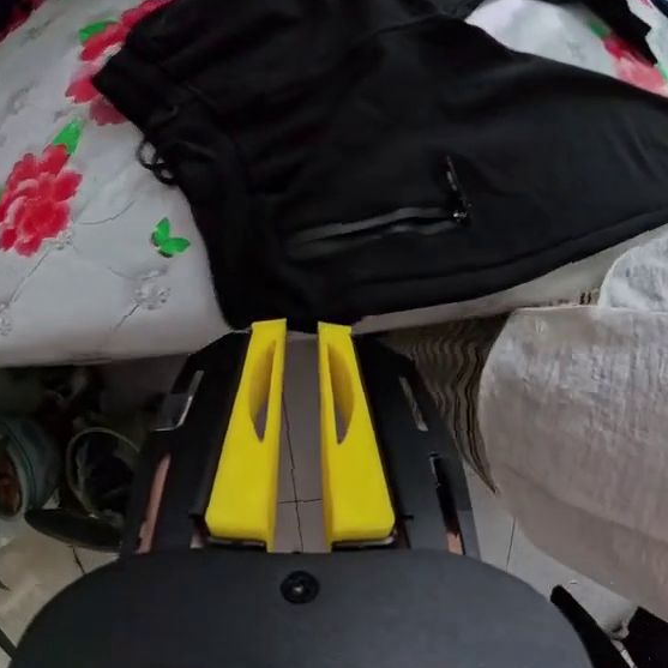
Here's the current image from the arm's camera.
Please report the distance between the lens and the surface at 441,238. In centimeters, please. Number only. -> 26
which one closer to camera, the surface at 555,186 or the surface at 29,314? -> surface at 29,314
What depth does the camera see the surface at 137,102 at in centimeters? Number only. -> 23
